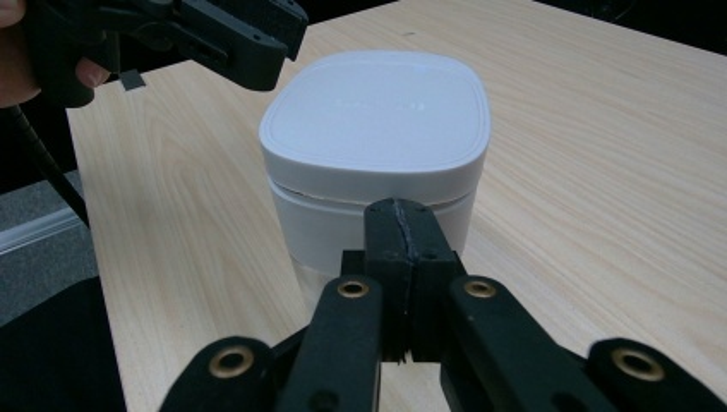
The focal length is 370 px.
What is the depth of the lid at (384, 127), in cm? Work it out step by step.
True size ≈ 6.6 cm
Edge pixels: (261, 127), (489, 127)
Size in pixels = 489 − 261 = 228 px
Distance = focal length × true size / size in pixels = 370 × 6.6 / 228 = 10.7 cm
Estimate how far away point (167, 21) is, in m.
0.140
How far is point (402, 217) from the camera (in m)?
0.087
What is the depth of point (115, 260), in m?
0.235
